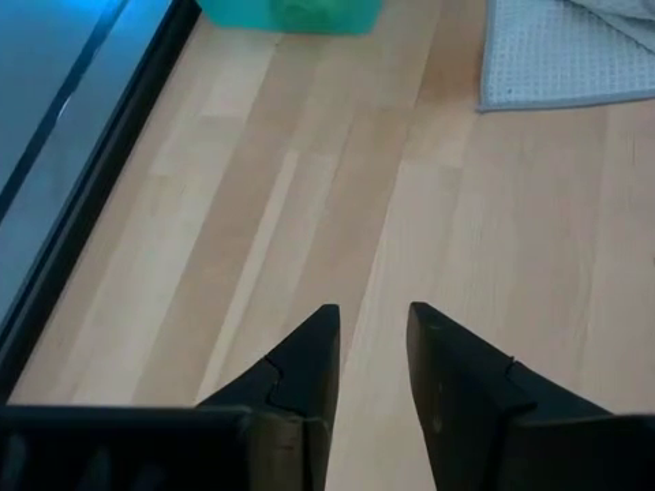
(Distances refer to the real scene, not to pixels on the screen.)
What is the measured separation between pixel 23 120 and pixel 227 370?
72.52 inches

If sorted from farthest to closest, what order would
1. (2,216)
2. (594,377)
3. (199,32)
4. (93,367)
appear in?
1. (2,216)
2. (199,32)
3. (93,367)
4. (594,377)

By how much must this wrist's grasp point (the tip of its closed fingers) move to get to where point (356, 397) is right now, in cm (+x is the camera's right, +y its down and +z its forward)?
(0.6, 7.4, 16.3)

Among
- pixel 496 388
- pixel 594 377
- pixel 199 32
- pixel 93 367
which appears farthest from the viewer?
pixel 199 32

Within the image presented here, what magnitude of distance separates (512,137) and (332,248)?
6.03 inches

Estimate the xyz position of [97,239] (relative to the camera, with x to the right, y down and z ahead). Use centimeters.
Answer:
(-18.5, -0.5, 35.7)

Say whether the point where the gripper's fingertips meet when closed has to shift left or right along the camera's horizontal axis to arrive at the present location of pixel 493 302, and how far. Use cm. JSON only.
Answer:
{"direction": "right", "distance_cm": 9.3}

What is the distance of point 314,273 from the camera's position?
12.15 inches

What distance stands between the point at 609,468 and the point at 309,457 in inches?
1.50

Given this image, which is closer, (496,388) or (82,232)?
(496,388)

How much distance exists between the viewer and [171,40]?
0.42 meters

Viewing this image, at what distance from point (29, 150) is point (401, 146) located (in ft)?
5.76

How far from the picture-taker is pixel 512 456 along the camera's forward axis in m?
0.06

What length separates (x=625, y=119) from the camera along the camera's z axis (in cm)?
30.4

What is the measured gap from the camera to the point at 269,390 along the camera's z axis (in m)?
0.06

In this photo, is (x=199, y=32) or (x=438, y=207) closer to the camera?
(x=438, y=207)

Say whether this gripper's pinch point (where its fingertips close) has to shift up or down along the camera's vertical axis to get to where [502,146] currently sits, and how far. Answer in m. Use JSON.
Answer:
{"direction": "up", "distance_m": 0.091}

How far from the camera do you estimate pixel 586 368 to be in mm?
252

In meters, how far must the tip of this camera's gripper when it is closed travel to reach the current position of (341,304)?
0.19

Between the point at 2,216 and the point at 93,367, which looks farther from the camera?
the point at 2,216

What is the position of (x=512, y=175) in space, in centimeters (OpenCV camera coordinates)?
(12.9, -4.9, 30.6)

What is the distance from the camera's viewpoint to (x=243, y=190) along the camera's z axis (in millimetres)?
347

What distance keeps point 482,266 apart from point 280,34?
277 mm

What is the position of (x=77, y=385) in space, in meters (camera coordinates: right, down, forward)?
(-0.178, 0.100, 0.314)

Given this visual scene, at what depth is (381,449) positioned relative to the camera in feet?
0.85

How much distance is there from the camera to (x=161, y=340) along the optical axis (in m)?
0.31

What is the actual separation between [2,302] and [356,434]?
152.8cm
